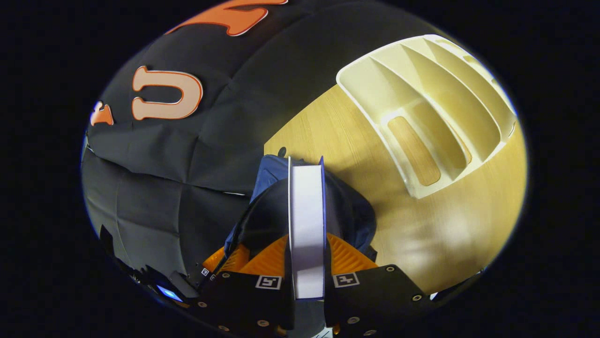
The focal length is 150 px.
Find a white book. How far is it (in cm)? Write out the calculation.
Pixel: (305, 175)
Edge pixels: (289, 228), (325, 227)
Apparent size = sqrt((325 - 289)^2 + (228 - 227)^2) = 36 px
Physical size ≈ 3.1 cm
Depth = focal length * physical size / apparent size = 150 * 3.1 / 36 = 12.9 cm
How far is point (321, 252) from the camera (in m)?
0.12
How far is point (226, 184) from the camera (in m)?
0.74
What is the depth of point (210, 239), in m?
0.60
